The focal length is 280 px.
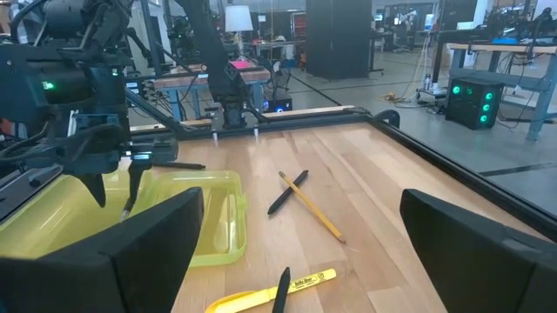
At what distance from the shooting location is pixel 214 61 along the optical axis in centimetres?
63.0

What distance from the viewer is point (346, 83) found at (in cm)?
447.7

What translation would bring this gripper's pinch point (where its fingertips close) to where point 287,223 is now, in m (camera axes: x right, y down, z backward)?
(0.004, 0.075, -0.284)

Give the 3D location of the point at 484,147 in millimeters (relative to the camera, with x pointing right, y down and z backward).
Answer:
(2021, -84, -2729)

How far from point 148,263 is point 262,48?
4427 millimetres

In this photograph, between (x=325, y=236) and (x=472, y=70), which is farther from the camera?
(x=472, y=70)

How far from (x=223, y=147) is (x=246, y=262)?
0.398 metres

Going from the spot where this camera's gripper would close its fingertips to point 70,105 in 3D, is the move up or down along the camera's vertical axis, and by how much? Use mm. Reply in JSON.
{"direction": "up", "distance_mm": 73}

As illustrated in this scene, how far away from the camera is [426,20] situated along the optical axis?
13.950 ft

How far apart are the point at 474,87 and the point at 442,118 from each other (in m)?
0.588

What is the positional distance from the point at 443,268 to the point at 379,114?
2.396 feet

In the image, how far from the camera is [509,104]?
3.648 m

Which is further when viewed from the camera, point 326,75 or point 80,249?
point 326,75

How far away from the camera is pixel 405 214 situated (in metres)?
0.104

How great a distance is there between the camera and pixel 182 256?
8.8 cm

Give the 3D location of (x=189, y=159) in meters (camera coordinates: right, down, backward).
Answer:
(-0.196, 0.008, -0.628)

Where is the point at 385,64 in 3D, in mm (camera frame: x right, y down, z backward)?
(1800, -1516, -4659)

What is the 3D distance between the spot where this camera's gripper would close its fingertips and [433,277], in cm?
4.8

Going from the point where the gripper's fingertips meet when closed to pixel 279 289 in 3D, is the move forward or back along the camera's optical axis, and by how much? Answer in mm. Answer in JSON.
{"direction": "forward", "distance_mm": 165}

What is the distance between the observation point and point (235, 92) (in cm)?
69.2

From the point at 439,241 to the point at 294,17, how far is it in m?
4.704

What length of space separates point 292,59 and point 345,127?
4097mm

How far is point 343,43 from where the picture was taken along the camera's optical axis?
172.32 inches

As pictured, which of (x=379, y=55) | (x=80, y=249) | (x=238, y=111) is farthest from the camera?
(x=379, y=55)

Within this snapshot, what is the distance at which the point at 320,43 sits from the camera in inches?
173.13

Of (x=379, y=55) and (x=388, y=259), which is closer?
(x=388, y=259)

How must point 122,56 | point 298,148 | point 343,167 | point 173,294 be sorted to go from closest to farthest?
point 173,294
point 122,56
point 343,167
point 298,148
